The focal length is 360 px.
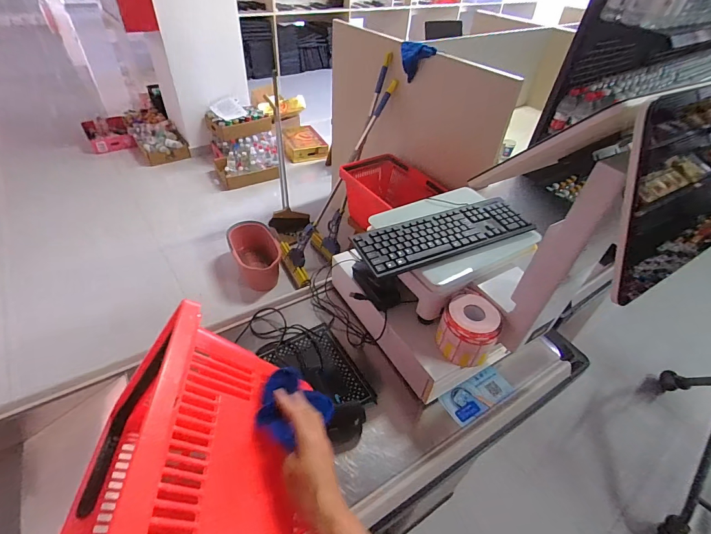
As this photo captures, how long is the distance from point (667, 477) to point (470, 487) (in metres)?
0.62

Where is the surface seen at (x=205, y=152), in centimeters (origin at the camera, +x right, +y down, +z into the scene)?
(-109.6, -83.6, 264.2)

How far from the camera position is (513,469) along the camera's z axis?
1339mm

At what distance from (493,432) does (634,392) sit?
3.207ft

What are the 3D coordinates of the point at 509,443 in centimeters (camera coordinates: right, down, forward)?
(57.3, 65.8, 134.7)

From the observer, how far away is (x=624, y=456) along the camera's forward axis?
120.3 cm

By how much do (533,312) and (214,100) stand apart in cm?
255.1

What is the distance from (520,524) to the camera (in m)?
1.31

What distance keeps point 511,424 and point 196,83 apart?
8.757ft

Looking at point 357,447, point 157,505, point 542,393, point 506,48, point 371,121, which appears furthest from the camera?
point 506,48

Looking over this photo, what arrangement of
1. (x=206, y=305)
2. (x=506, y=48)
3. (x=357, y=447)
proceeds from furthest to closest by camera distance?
1. (x=206, y=305)
2. (x=506, y=48)
3. (x=357, y=447)

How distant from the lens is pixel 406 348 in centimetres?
74.9

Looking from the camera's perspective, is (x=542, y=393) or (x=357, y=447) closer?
(x=542, y=393)

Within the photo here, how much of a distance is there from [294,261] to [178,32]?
62.42 inches

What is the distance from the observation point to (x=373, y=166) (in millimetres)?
1638

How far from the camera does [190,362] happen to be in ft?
1.47

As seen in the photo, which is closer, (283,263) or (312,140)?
(283,263)

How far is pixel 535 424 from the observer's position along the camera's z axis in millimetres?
1308

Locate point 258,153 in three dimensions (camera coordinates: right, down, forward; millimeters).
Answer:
(-672, -783, 2490)

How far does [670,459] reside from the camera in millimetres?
1122

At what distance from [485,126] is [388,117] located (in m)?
0.50

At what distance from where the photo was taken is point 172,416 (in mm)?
387

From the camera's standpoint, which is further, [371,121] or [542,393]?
[371,121]
